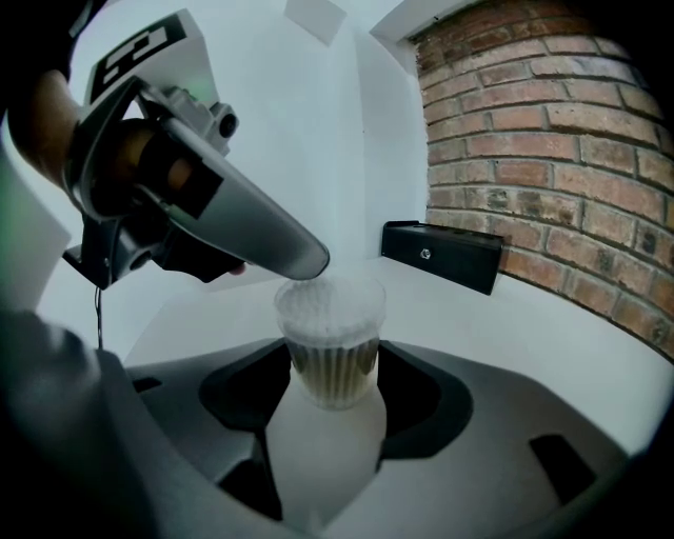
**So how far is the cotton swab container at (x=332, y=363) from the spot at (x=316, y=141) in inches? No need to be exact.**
14 in

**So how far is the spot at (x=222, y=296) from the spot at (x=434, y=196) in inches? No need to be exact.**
21 in

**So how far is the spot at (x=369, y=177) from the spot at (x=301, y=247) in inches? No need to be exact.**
13 in

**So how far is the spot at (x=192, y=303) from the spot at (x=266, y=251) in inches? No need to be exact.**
10 in

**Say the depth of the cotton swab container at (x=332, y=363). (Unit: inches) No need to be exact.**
3 in

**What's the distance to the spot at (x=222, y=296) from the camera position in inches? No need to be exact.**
9 in

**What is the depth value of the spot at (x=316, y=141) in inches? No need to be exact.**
11 in

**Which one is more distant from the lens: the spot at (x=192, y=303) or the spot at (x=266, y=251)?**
the spot at (x=192, y=303)

